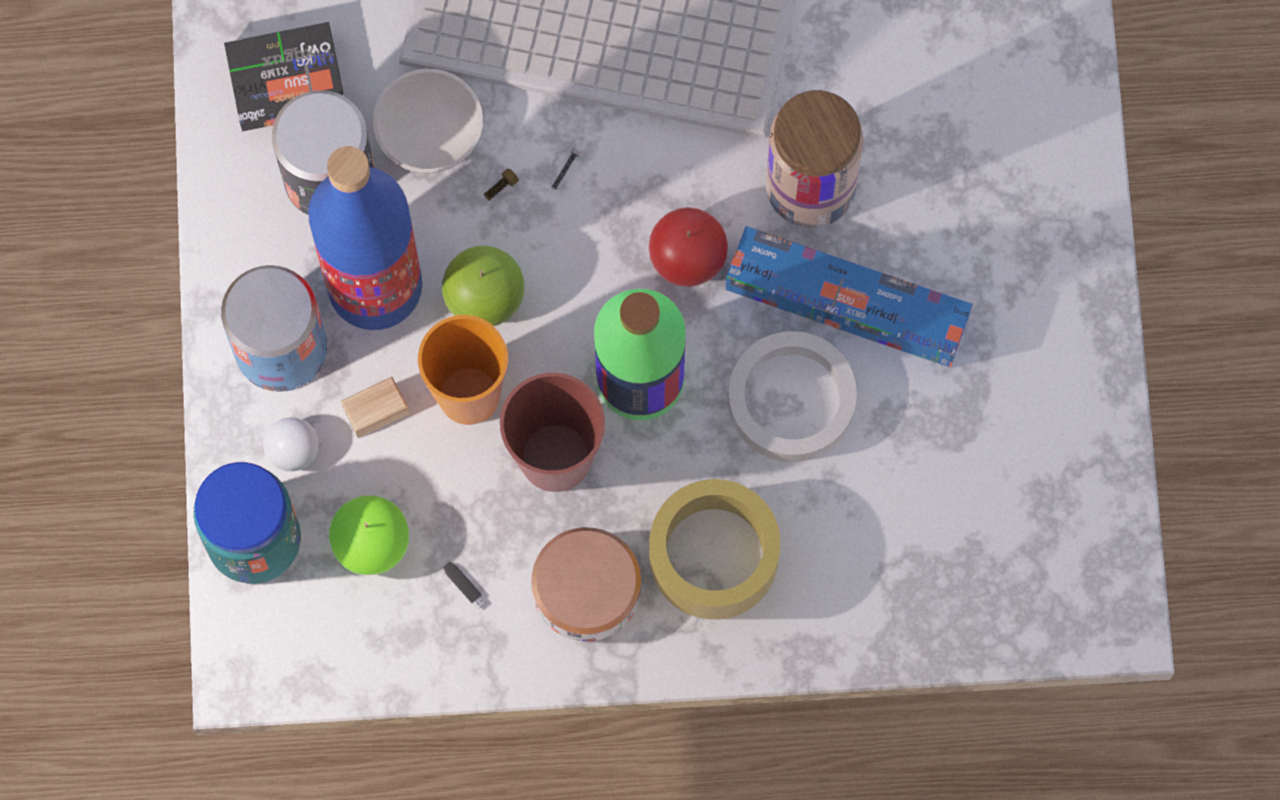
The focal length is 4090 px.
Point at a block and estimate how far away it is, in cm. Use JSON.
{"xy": [375, 407], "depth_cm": 320.4}
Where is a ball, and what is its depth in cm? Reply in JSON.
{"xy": [290, 444], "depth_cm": 317.8}
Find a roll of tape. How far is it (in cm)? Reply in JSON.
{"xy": [795, 347], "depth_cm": 321.9}
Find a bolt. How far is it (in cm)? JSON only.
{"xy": [565, 168], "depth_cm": 327.4}
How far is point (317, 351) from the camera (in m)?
3.190
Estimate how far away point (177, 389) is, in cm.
396.6
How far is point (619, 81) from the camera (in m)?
3.284
